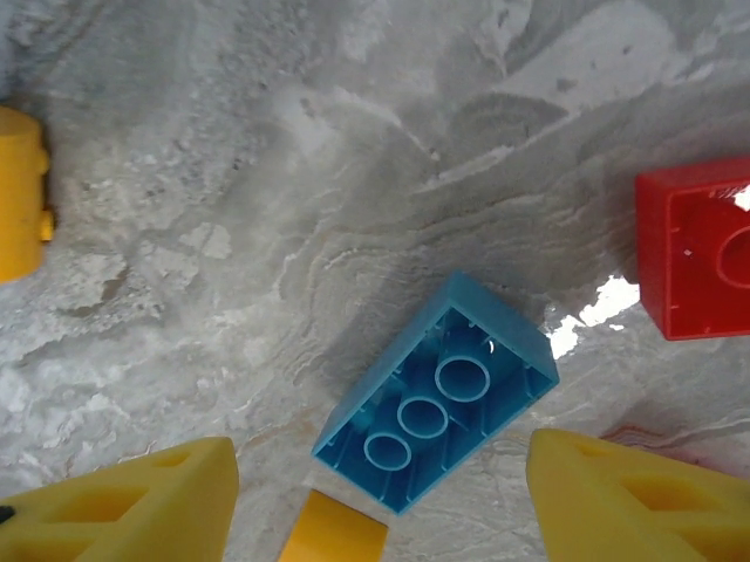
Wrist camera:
Camera's view: is rightward or leftward the way to push the blue lego @ (470, 363) so it ends up touching the red block @ (694, 227)? Answer: rightward
Suppose two grippers wait at opposite side edges of the image. Which one, left or right, has the longer reach to the red block @ (694, 227)? Answer: left
